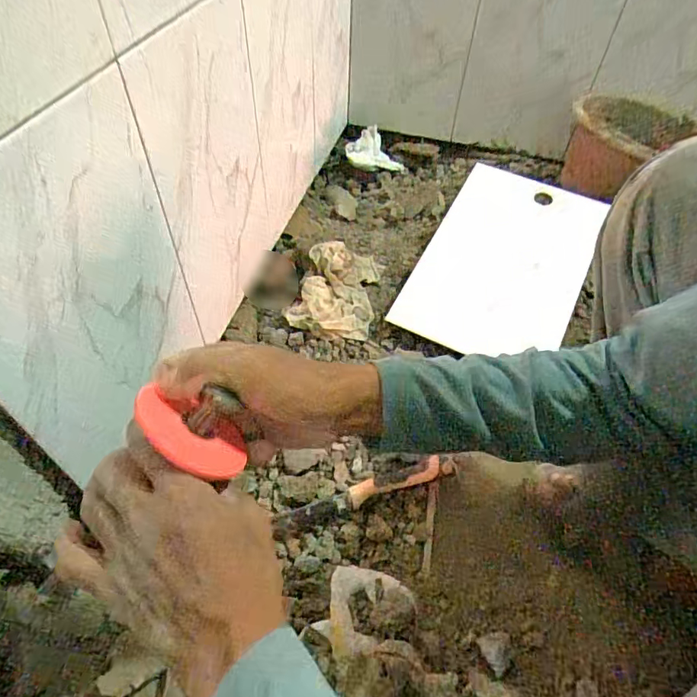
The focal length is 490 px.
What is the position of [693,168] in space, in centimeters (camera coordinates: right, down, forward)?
(25.1, -13.1, 35.9)

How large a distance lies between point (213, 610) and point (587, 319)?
2.463ft

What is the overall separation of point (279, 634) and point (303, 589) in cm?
32.4

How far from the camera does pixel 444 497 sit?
2.019ft

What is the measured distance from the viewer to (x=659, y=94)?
1005mm

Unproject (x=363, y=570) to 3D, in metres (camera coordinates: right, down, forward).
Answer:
(0.017, 0.249, 0.555)

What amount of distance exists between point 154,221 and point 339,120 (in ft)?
2.663

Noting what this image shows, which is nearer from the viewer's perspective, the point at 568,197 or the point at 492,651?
the point at 492,651

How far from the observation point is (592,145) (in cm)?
103.6

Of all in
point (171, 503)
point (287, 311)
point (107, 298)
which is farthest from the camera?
point (287, 311)

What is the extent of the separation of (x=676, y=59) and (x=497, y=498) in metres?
0.932

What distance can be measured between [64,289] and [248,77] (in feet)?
1.406

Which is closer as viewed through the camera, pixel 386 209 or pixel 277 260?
pixel 277 260

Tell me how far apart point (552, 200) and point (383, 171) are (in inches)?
15.94

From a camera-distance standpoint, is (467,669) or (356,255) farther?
(356,255)

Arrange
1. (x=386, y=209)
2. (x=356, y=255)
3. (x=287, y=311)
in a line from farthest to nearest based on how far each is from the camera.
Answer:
(x=386, y=209) > (x=356, y=255) > (x=287, y=311)

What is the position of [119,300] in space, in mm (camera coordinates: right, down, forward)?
(-229, -48, 493)

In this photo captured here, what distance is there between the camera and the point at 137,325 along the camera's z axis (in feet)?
1.722

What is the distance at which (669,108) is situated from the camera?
1.015 meters

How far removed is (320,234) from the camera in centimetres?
95.7

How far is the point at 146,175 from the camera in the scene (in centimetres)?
49.1

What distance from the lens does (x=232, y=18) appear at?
584 mm

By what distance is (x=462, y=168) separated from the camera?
1.184m
